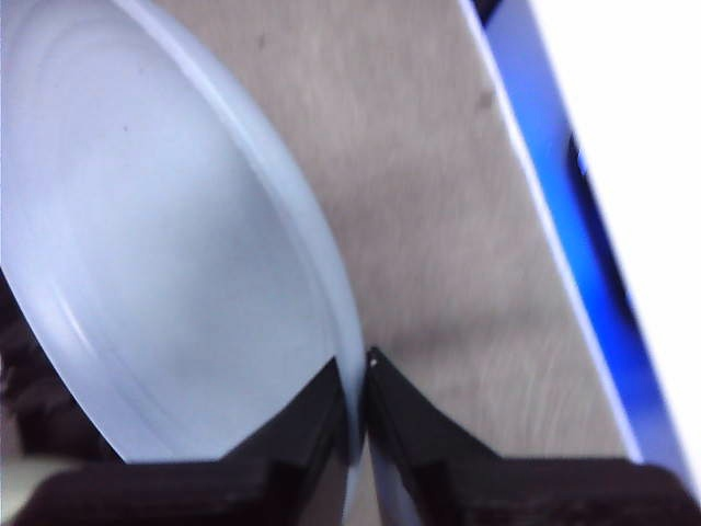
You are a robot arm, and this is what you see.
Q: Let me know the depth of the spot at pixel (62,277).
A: 201 mm.
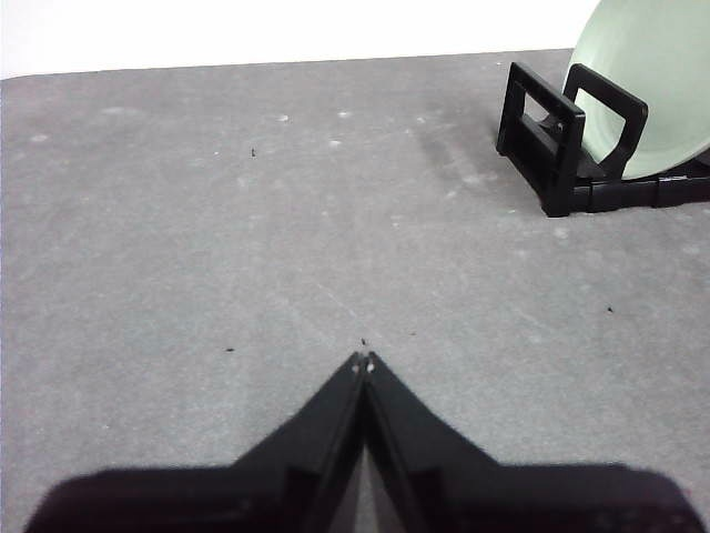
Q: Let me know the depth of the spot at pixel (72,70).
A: 643 mm.
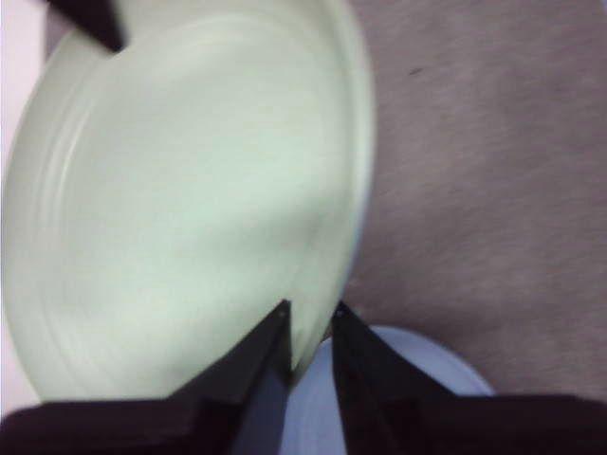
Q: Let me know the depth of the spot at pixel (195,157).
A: 198 mm.
